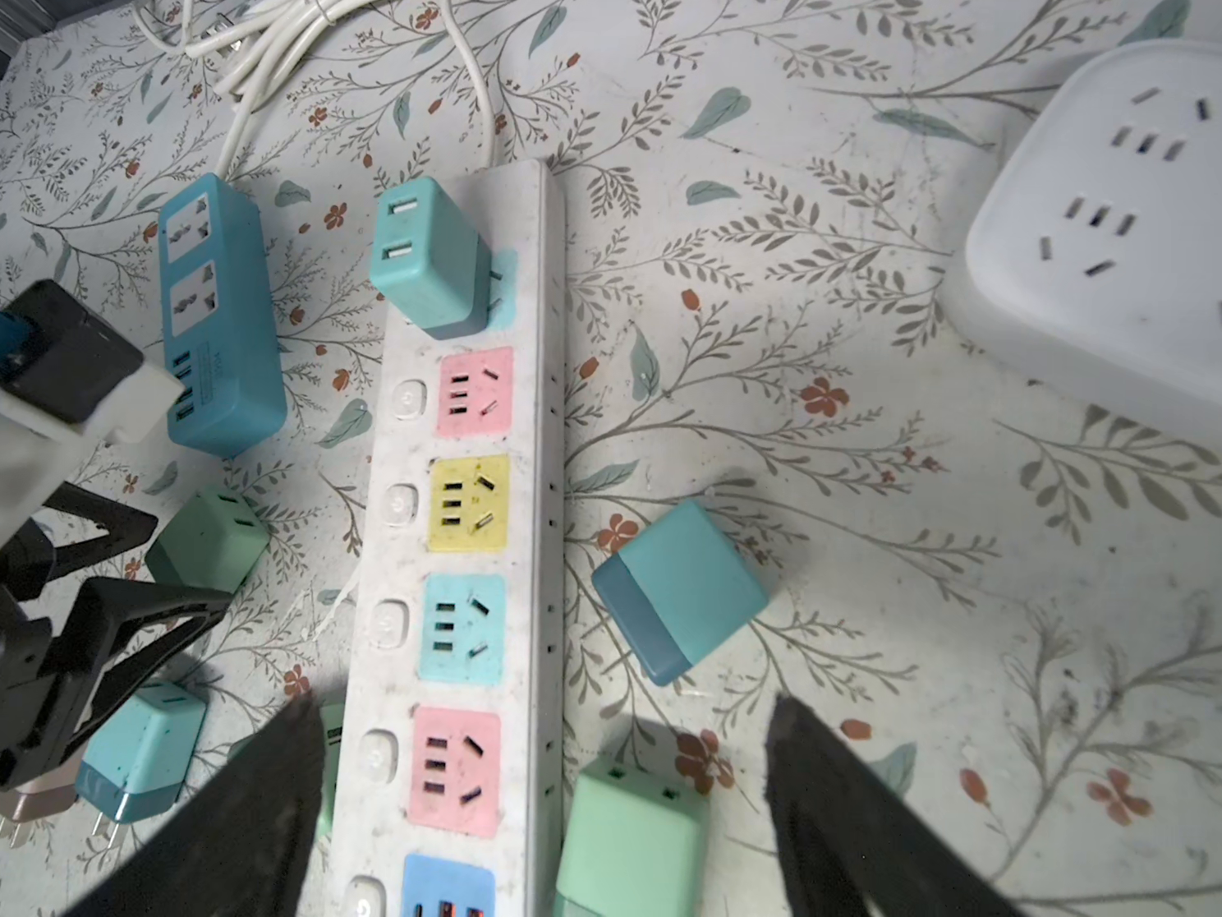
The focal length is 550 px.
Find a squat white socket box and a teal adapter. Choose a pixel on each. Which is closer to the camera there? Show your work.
Squat white socket box: pixel (1167, 237), depth ~ 15.4 cm
Teal adapter: pixel (424, 261), depth ~ 19.2 cm
Comparison: 15.4 < 19.2
Answer: squat white socket box
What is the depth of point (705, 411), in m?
0.219
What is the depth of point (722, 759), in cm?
18.6
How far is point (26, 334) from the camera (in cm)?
17.9
